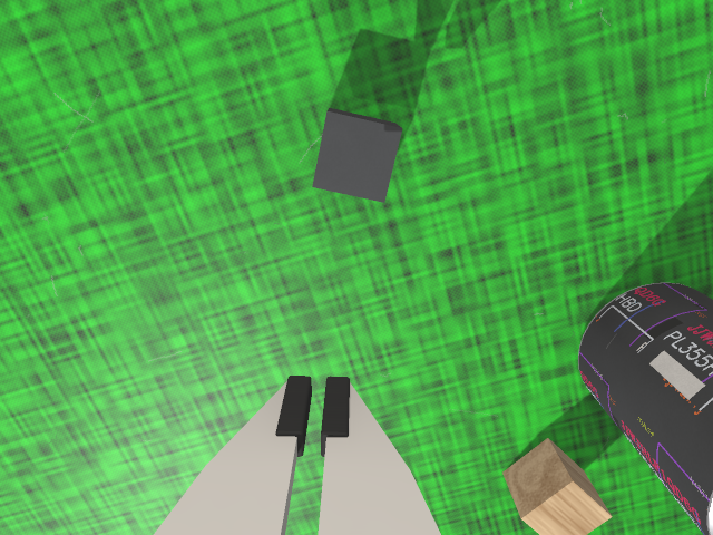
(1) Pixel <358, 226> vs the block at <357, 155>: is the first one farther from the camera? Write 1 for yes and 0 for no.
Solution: 1
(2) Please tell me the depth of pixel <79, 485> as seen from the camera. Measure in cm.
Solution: approximately 29.2 centimetres
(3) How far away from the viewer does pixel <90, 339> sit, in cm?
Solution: approximately 26.1 centimetres
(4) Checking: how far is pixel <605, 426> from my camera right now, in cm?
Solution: approximately 28.6 centimetres
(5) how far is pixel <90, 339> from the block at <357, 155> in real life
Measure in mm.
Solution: approximately 168 millimetres
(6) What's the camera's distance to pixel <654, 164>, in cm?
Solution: approximately 23.7 centimetres
